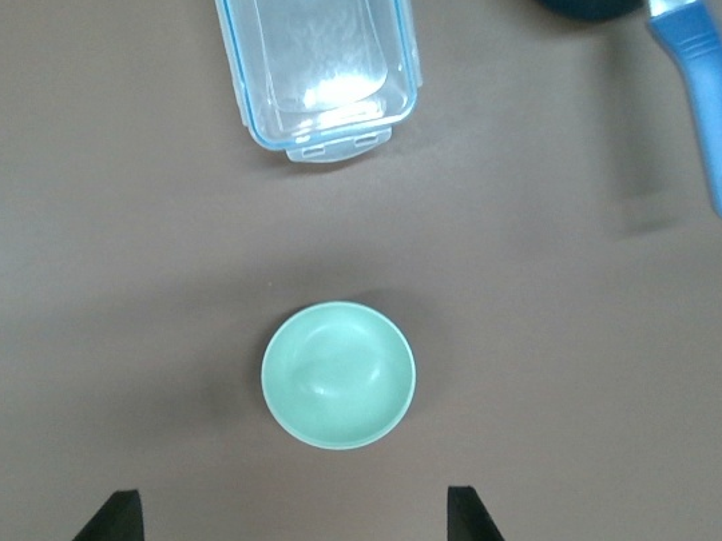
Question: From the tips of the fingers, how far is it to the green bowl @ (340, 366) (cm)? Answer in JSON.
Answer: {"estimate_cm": 32.7}

